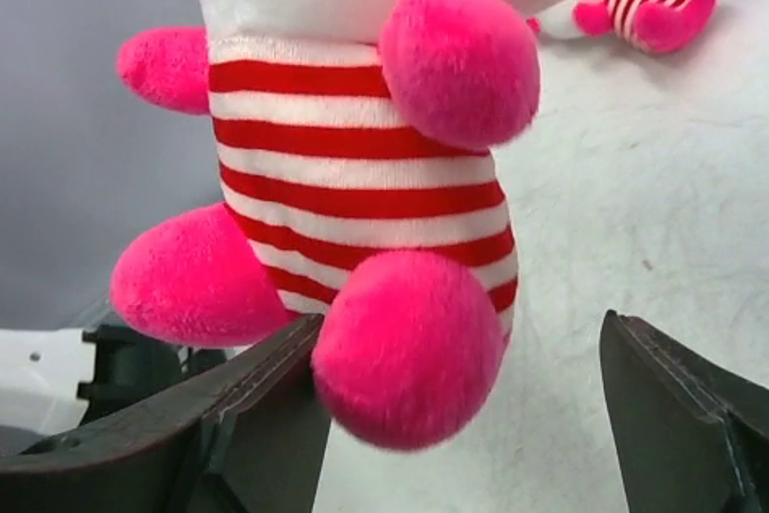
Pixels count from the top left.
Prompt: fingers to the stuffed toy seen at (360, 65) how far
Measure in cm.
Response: 6.0

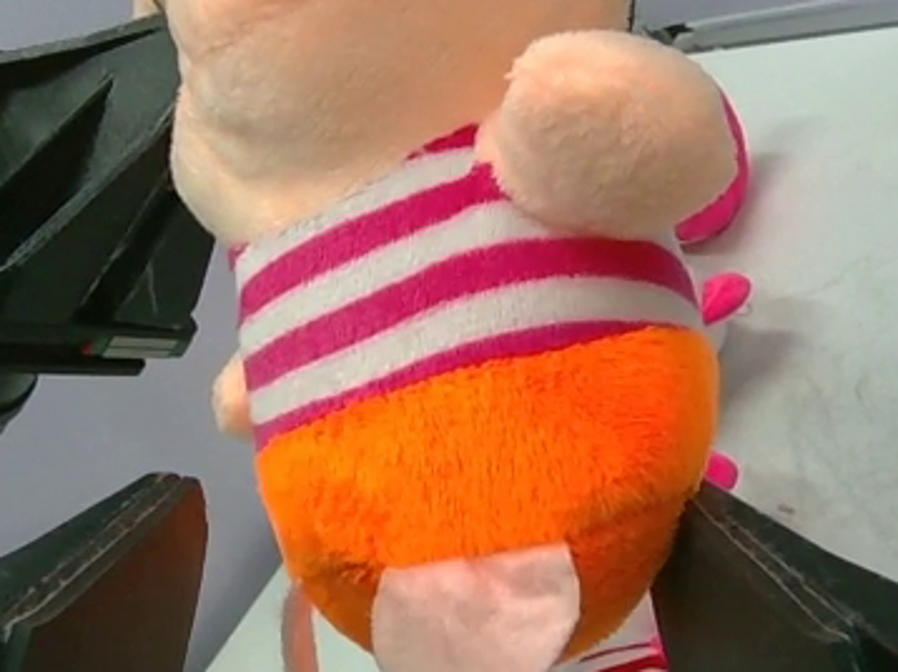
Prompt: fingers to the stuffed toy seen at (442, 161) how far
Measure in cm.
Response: 4.8

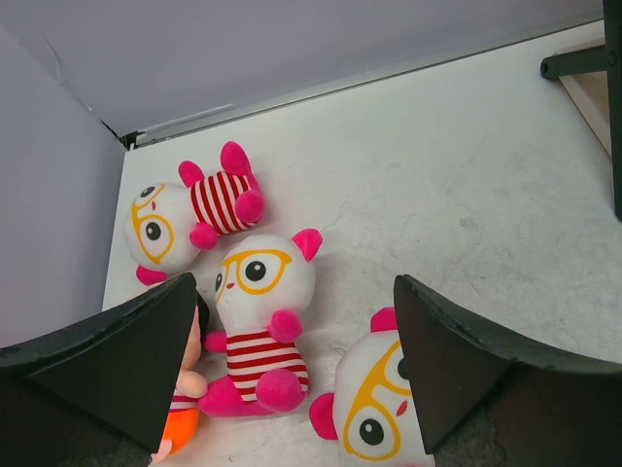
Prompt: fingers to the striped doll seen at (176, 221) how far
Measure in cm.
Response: 33.8

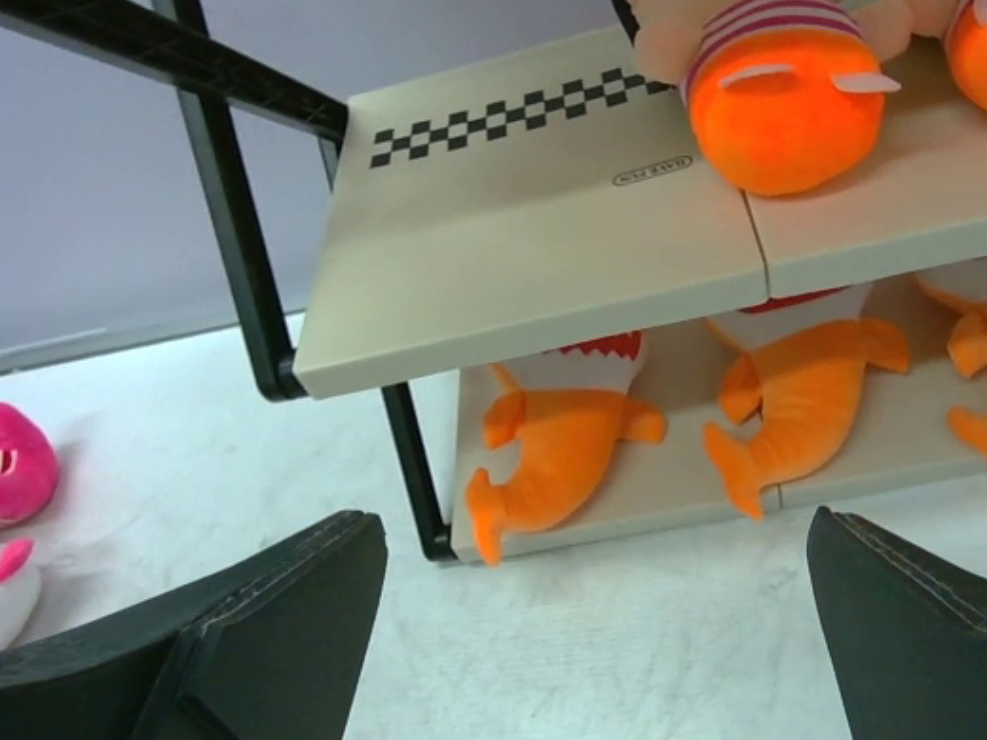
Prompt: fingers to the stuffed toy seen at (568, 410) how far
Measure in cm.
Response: 34.5

